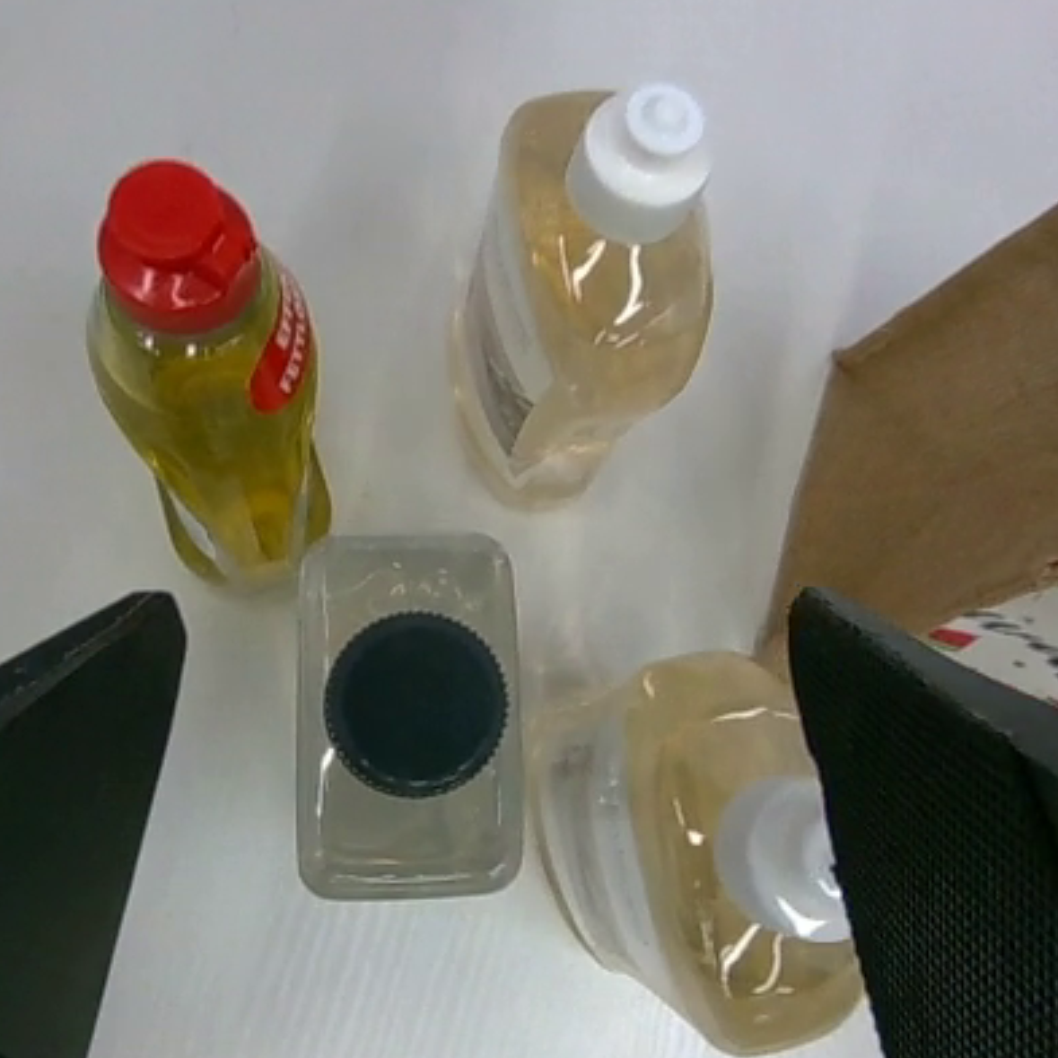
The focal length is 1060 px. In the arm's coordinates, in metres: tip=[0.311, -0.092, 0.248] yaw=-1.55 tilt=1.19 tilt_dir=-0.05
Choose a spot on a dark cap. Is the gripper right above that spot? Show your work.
Dark cap: pixel (413, 709)
Going straight down, the gripper lands at: (431, 668)
Gap right in the picture ≈ -0.003 m
Gap up in the picture ≈ -0.008 m
Picture right, in the arm's axes = (cos(yaw), sin(yaw)) = (cos(-1.55), sin(-1.55)) = (0.021, -1.000)
Picture up, in the arm's axes = (-sin(yaw), cos(yaw)) = (1.000, 0.021)
Move = gap right × picture right + gap up × picture up = -0.003 × (0.021, -1.000) + (-0.008) × (1.000, 0.021) = (-0.008, 0.003) m
Target = tip + move = (0.311, -0.092) + (-0.008, 0.003) = (0.303, -0.089) m
Distance to move = √((-0.008)² + 0.003²) = 0.009 m
Lined up (within 0.02 m)? 0.009 < 0.02, so yes
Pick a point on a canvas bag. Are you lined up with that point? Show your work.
Canvas bag: pixel (994, 440)
Going straight down, the gripper lands at: (431, 668)
Gap right in the picture ≈ 0.174 m
Gap up in the picture ≈ 0.079 m
Picture right, in the arm's axes = (cos(yaw), sin(yaw)) = (cos(-1.55), sin(-1.55)) = (0.021, -1.000)
Picture up, in the arm's axes = (-sin(yaw), cos(yaw)) = (1.000, 0.021)
Move = gap right × picture right + gap up × picture up = 0.174 × (0.021, -1.000) + 0.079 × (1.000, 0.021) = (0.083, -0.172) m
Target = tip + move = (0.311, -0.092) + (0.083, -0.172) = (0.394, -0.264) m
Distance to move = √(0.083² + (-0.172)²) = 0.191 m
Lined up (within 0.02 m)? 0.191 ≥ 0.02, so no
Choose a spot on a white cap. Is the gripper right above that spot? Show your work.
White cap: pixel (639, 162)
Going straight down, the gripper lands at: (431, 668)
Gap right in the picture ≈ 0.044 m
Gap up in the picture ≈ 0.111 m
Picture right, in the arm's axes = (cos(yaw), sin(yaw)) = (cos(-1.55), sin(-1.55)) = (0.021, -1.000)
Picture up, in the arm's axes = (-sin(yaw), cos(yaw)) = (1.000, 0.021)
Move = gap right × picture right + gap up × picture up = 0.044 × (0.021, -1.000) + 0.111 × (1.000, 0.021) = (0.112, -0.042) m
Target = tip + move = (0.311, -0.092) + (0.112, -0.042) = (0.423, -0.134) m
Distance to move = √(0.112² + (-0.042)²) = 0.120 m
Lined up (within 0.02 m)? 0.120 ≥ 0.02, so no
